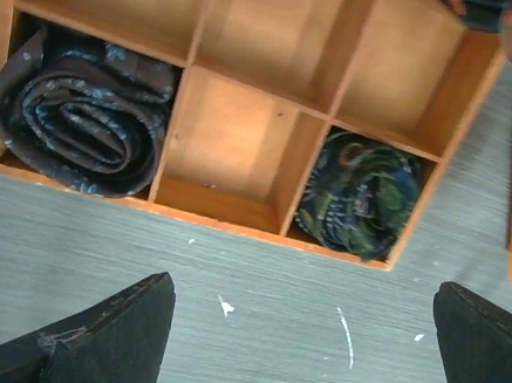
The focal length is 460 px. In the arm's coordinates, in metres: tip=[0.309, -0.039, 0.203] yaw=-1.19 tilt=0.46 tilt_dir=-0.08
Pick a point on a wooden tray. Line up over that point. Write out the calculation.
Wooden tray: at (298, 43)
Where the gripper would land: (247, 137)
Offset right in the image ≈ 0.035 m
Offset up in the image ≈ 0.059 m
Image right, in the arm's axes = (cos(yaw), sin(yaw)) = (cos(-1.19), sin(-1.19)) = (0.372, -0.928)
Image up, in the arm's axes = (-sin(yaw), cos(yaw)) = (0.928, 0.372)
Move = offset right * image right + offset up * image up = 0.035 * (0.372, -0.928) + 0.059 * (0.928, 0.372) = (0.068, -0.011) m
Goal = tip + move = (0.309, -0.039) + (0.068, -0.011) = (0.377, -0.050) m
Length of the move = sqrt(0.068^2 + (-0.011)^2) = 0.069 m
Lined up already (within 0.02 m)? 0.069 >= 0.02, so no
